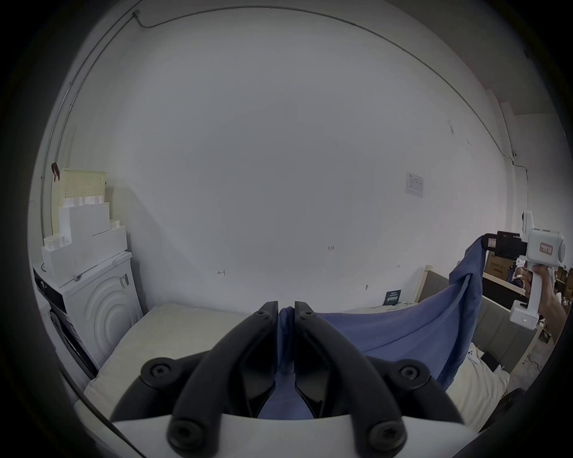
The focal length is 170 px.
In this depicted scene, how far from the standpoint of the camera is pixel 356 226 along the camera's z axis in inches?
39.83

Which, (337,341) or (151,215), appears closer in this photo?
(337,341)

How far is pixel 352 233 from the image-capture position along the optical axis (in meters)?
1.016

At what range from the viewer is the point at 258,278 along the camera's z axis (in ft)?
3.200

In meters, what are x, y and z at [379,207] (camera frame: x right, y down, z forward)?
(0.613, -0.150, 1.015)

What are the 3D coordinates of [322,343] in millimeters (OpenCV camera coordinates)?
(16, 50, 63)

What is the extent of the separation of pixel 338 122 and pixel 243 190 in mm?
721

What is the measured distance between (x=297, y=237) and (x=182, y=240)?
27.10 inches

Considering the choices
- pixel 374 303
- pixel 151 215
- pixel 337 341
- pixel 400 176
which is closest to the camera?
pixel 337 341

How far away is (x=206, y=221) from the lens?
88.7cm

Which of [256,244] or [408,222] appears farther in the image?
[408,222]

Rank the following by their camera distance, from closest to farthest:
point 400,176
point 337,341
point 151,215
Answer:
point 337,341
point 151,215
point 400,176

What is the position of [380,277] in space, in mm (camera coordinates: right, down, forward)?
(694, 358, 1105)

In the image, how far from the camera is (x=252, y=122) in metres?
0.830

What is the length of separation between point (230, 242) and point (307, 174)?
0.581 m

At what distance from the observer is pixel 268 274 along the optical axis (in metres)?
0.979

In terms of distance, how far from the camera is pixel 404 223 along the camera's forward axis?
1.068m

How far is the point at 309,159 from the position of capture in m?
0.909

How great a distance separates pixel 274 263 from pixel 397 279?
997mm

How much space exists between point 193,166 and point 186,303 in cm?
87.2

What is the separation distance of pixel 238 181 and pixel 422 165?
1.399 meters

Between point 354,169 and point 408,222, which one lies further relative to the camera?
point 408,222

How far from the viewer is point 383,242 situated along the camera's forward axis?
41.80 inches
